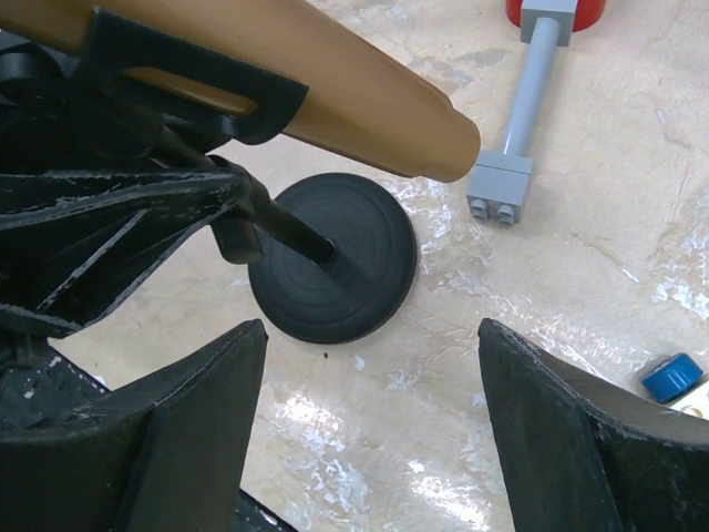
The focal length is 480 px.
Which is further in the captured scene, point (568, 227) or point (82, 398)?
point (82, 398)

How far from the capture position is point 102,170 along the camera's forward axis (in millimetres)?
149

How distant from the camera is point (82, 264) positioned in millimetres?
158

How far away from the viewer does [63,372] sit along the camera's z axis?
1.225 feet

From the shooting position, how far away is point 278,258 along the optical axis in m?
0.327

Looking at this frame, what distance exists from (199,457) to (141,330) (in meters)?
0.297

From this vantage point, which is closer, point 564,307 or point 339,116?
point 339,116

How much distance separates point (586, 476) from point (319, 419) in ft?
0.816

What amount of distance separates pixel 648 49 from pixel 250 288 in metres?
0.299

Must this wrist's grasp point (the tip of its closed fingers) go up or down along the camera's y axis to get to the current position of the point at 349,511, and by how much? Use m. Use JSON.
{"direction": "down", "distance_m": 0.119}

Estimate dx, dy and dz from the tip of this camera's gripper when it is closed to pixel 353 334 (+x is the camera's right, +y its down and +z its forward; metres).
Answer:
(-0.004, 0.014, 0.151)

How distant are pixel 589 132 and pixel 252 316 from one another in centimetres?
25.1

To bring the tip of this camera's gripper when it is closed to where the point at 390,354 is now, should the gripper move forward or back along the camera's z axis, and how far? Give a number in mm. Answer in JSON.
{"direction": "forward", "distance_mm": 152}

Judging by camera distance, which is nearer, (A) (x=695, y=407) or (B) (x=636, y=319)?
(A) (x=695, y=407)

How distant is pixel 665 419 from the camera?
0.072 metres

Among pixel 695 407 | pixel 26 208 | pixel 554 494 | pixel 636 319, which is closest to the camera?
pixel 554 494

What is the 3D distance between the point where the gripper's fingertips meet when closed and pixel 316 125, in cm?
7.2

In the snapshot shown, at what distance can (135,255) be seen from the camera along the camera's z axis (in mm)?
171

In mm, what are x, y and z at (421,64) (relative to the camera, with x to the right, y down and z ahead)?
(48, -142, 340)

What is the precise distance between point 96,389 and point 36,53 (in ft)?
0.976

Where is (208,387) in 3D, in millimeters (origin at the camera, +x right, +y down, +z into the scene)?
(-30, 25, 101)

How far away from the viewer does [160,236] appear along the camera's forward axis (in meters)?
0.171

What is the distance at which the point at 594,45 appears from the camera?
304 mm

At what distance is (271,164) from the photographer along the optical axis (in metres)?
0.360

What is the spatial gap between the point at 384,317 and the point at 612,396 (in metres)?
0.215

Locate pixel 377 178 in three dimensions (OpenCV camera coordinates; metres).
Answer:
(0.016, -0.060, 0.331)

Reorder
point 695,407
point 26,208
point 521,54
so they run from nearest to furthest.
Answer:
point 26,208 < point 695,407 < point 521,54
